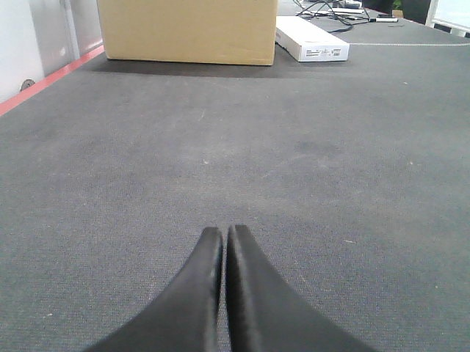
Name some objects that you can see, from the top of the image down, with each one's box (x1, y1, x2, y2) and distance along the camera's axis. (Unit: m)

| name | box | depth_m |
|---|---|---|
| brown cardboard box | [98, 0, 277, 65] | 0.930 |
| white box | [275, 16, 350, 62] | 1.029 |

